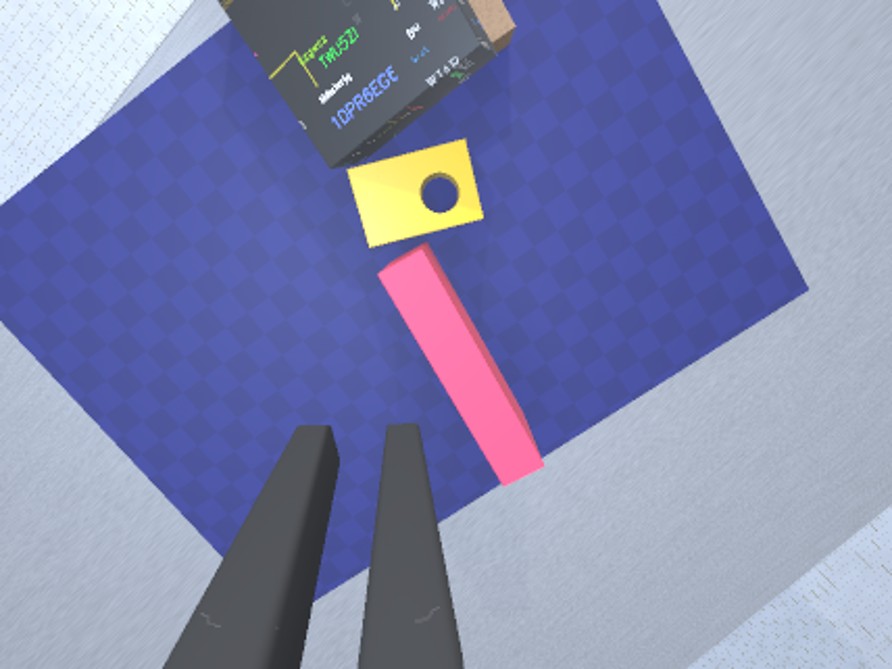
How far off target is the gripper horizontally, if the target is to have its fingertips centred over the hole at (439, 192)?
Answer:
7 cm
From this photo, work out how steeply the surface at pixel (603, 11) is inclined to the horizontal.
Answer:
0°
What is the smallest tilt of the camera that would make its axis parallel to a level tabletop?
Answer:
75°
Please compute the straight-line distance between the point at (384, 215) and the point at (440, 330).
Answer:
7 cm
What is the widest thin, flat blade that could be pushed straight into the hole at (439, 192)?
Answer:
2 cm
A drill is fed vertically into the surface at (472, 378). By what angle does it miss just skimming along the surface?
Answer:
90°
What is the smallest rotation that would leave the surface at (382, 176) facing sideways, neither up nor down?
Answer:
90°
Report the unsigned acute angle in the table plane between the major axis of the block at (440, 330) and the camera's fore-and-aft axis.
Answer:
28°
